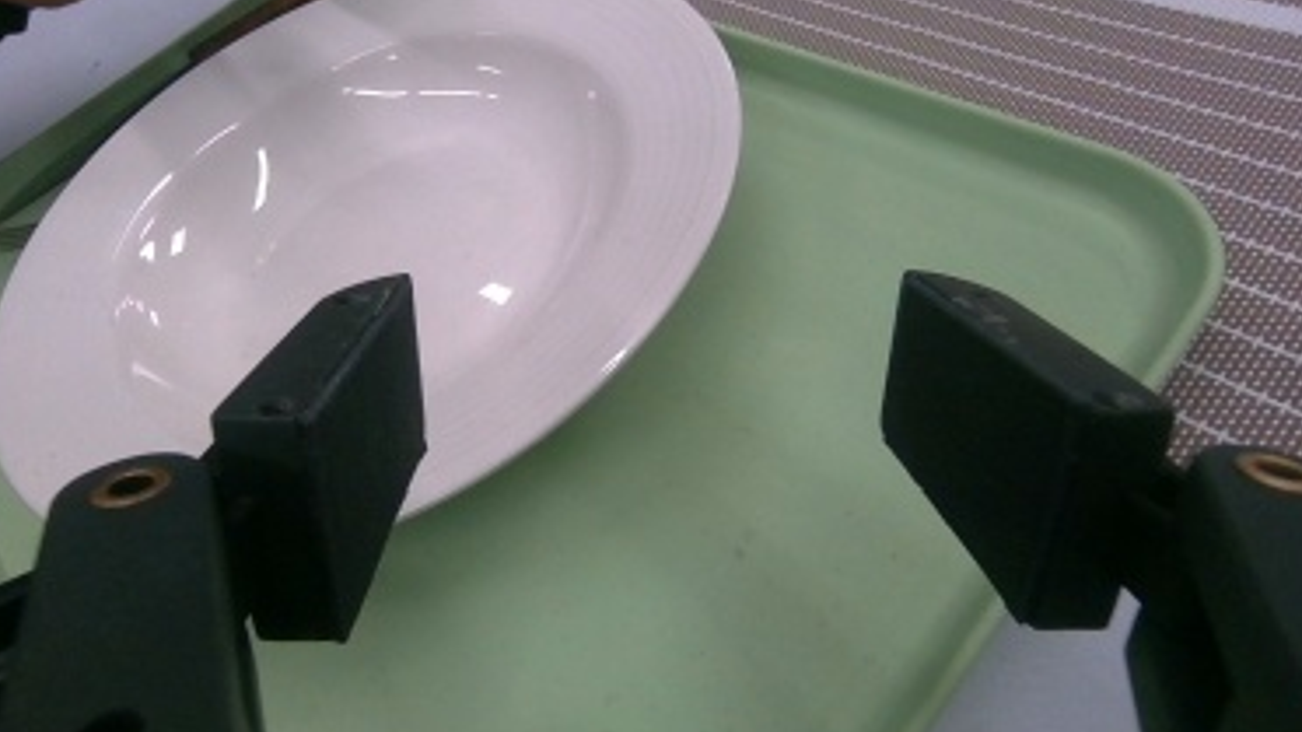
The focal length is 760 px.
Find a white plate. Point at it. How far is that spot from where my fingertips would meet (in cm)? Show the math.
Where the fingertips would meet: pixel (661, 387), depth ≈ 11.2 cm
White plate: pixel (463, 131), depth ≈ 25.5 cm
Forward = object depth - fingertip depth = 25.5 - 11.2 = 14.3 cm
Right of the fingertips ≈ -5.5 cm
Down from the fingertips ≈ -7.7 cm
Straight-line distance = √(forward² + right² + down²) = √(14.3² + (-5.5)² + (-7.7)²) = 17.1 cm
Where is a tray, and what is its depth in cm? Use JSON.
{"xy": [698, 597], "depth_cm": 15.4}
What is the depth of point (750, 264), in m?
0.200
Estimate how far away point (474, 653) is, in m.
0.159
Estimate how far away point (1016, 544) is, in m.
0.078
